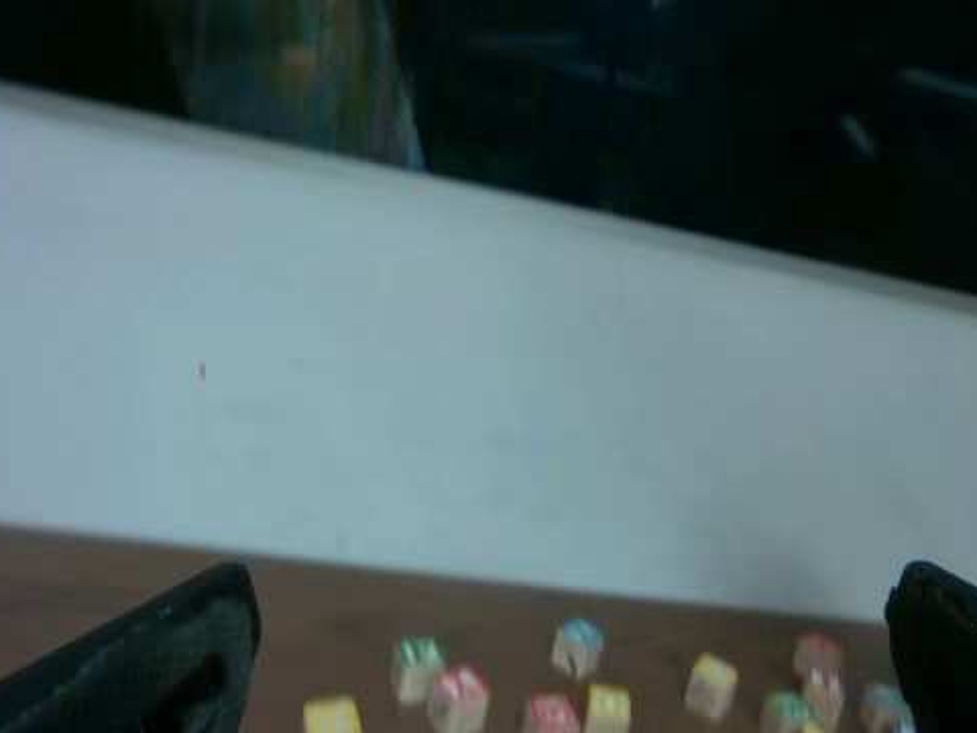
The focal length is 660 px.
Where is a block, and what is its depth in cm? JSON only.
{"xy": [579, 640], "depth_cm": 54.5}
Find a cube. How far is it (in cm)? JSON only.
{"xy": [463, 693], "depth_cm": 45.2}
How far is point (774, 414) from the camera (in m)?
0.687
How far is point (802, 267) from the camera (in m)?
0.669
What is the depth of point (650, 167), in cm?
65.5
